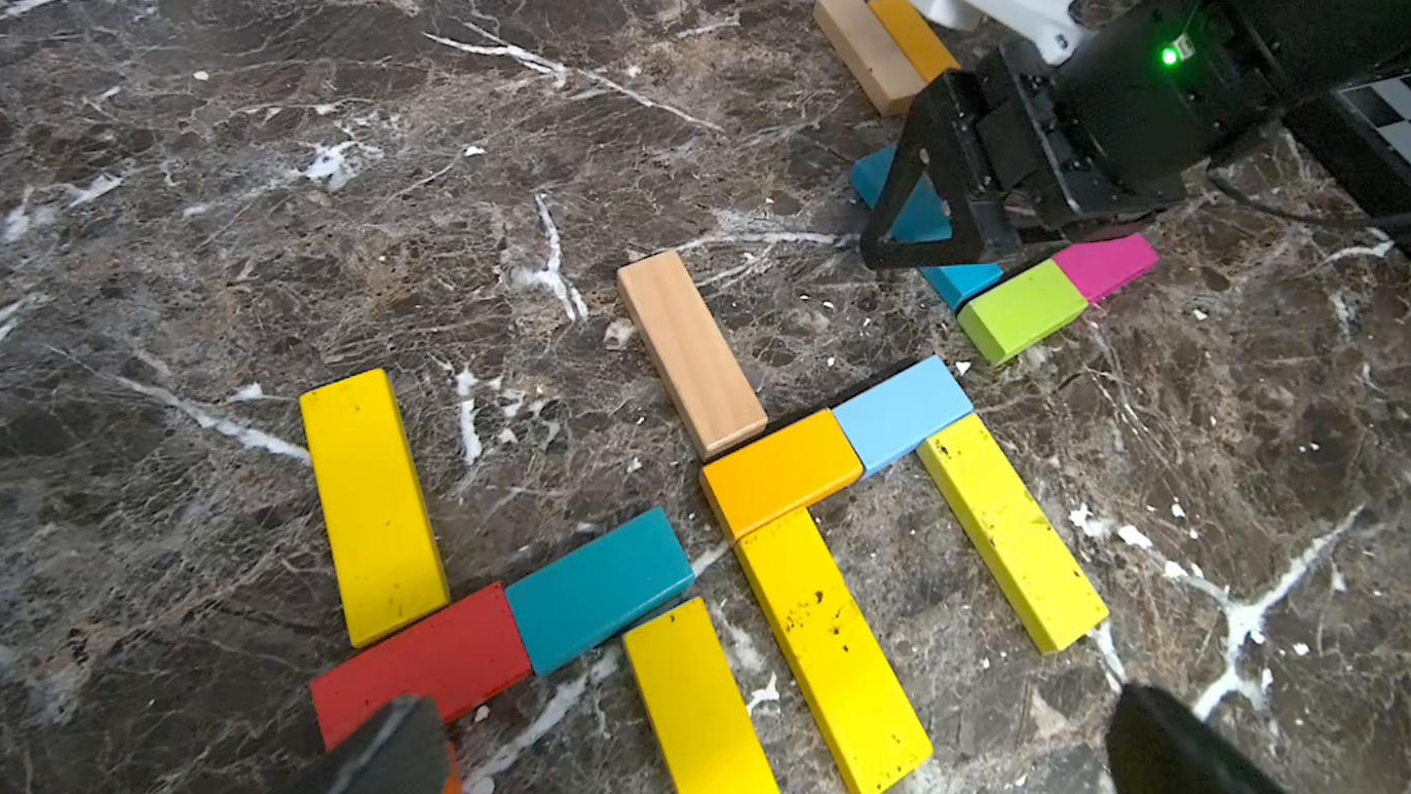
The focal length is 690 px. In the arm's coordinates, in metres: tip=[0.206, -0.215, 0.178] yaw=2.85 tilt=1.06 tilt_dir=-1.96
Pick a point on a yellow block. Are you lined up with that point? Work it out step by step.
Yellow block: pixel (725, 785)
Going straight down, the gripper lands at: (681, 772)
Error right in the picture ~ 0.014 m
Error up in the picture ~ -0.003 m
Picture right, in the arm's axes = (cos(yaw), sin(yaw)) = (cos(2.85), sin(2.85)) = (-0.958, 0.287)
Picture up, in the arm's axes = (-sin(yaw), cos(yaw)) = (-0.287, -0.958)
Move = error right * picture right + error up * picture up = 0.014 * (-0.958, 0.287) + (-0.003) * (-0.287, -0.958) = (-0.013, 0.007) m
Goal = tip + move = (0.206, -0.215) + (-0.013, 0.007) = (0.193, -0.208) m
Distance to move = sqrt((-0.013)**2 + 0.007**2) = 0.015 m
Lined up (within 0.02 m)? 0.015 < 0.02, so yes
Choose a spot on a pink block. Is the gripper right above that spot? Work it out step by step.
Pink block: pixel (1102, 266)
Going straight down, the gripper lands at: (681, 772)
Error right in the picture ~ 0.204 m
Error up in the picture ~ 0.214 m
Picture right, in the arm's axes = (cos(yaw), sin(yaw)) = (cos(2.85), sin(2.85)) = (-0.958, 0.287)
Picture up, in the arm's axes = (-sin(yaw), cos(yaw)) = (-0.287, -0.958)
Move = error right * picture right + error up * picture up = 0.204 * (-0.958, 0.287) + 0.214 * (-0.287, -0.958) = (-0.257, -0.146) m
Goal = tip + move = (0.206, -0.215) + (-0.257, -0.146) = (-0.051, -0.361) m
Distance to move = sqrt((-0.257)**2 + (-0.146)**2) = 0.296 m
Lined up (within 0.02 m)? 0.296 >= 0.02, so no
